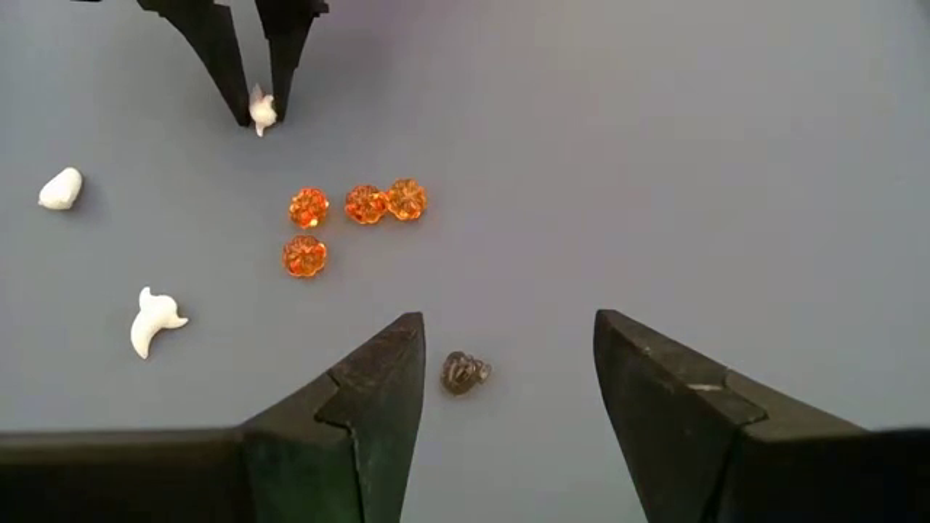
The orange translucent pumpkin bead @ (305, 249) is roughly 0.02 m across.
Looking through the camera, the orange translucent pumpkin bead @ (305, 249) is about 0.25 m away.
